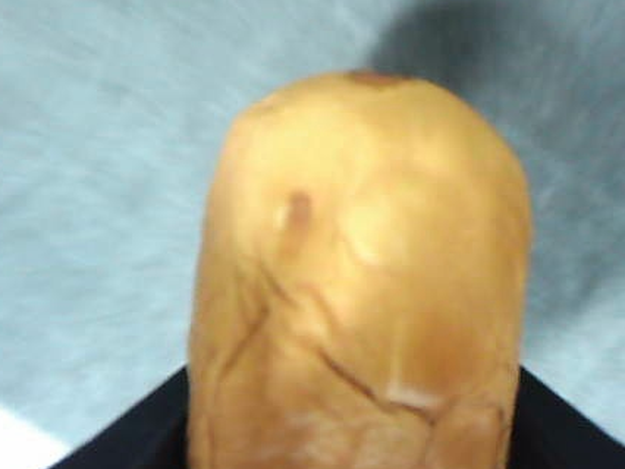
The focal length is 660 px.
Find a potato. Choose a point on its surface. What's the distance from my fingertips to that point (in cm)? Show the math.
Where the fingertips would meet: pixel (348, 363), depth ≈ 12.3 cm
Potato: pixel (363, 264), depth ≈ 7.9 cm
Ahead = object depth − fingertip depth = 7.9 − 12.3 = -4.4 cm
Right of the fingertips ≈ 0.1 cm
Down from the fingertips ≈ -2.2 cm
Distance = √(ahead² + right² + down²) = √((-4.4)² + 0.1² + (-2.2)²) = 4.9 cm
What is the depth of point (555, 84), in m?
0.138
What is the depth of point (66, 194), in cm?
16.3
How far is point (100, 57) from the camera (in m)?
0.150
